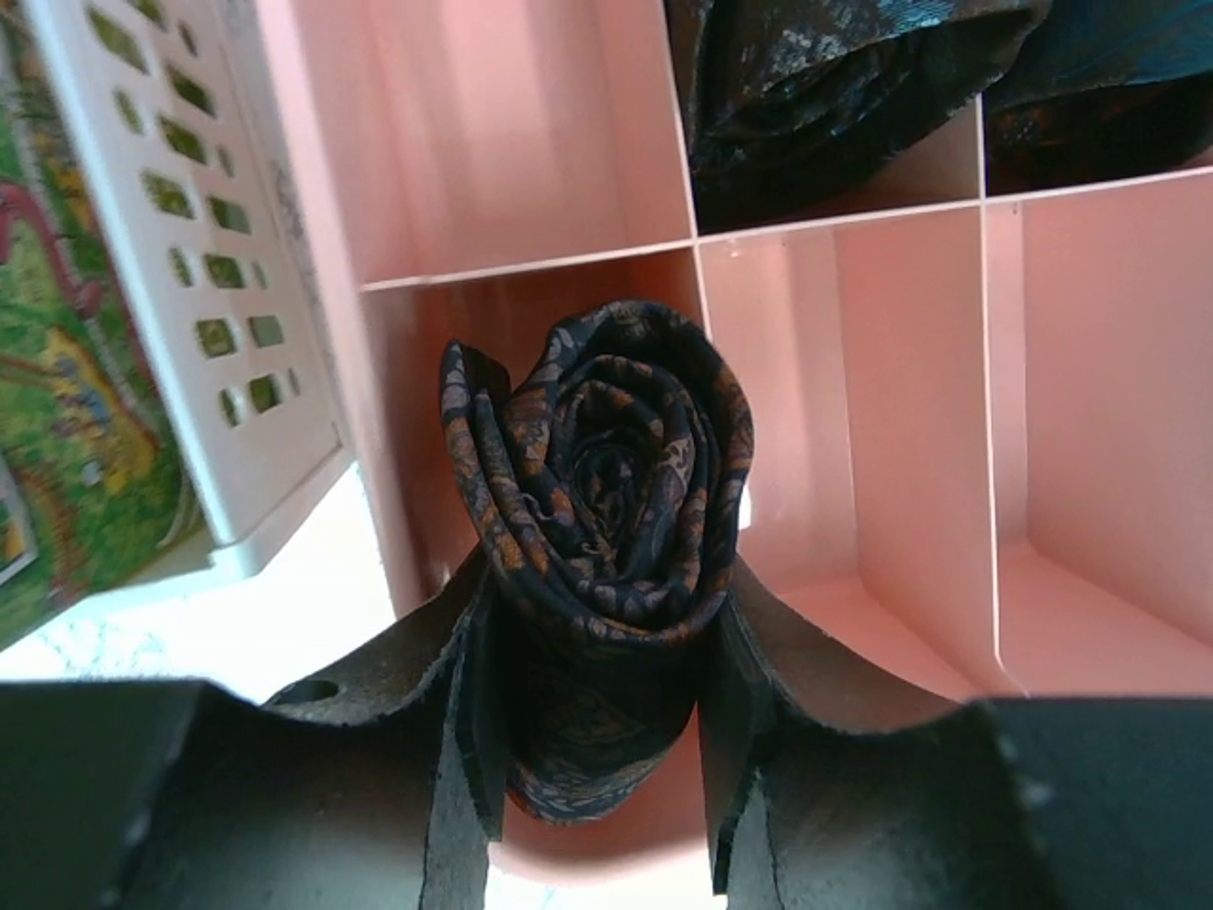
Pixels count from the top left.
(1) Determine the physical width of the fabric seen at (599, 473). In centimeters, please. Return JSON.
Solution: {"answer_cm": 4}
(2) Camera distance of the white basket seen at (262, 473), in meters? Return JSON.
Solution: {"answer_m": 0.13}
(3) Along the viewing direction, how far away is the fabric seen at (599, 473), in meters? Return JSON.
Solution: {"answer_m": 0.13}
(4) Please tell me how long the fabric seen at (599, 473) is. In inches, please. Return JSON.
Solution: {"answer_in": 3}
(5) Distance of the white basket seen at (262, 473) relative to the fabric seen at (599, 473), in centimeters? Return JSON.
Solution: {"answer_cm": 6}
